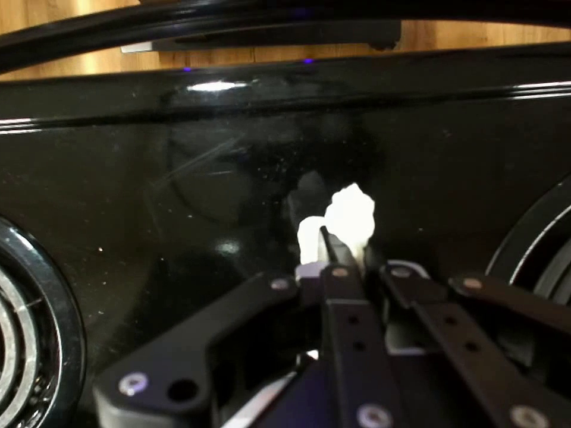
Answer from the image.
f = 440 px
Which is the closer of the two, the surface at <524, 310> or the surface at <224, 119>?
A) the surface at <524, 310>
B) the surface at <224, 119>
A
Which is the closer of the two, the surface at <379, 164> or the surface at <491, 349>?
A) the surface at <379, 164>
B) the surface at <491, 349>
B
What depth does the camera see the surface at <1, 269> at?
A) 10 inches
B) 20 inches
A
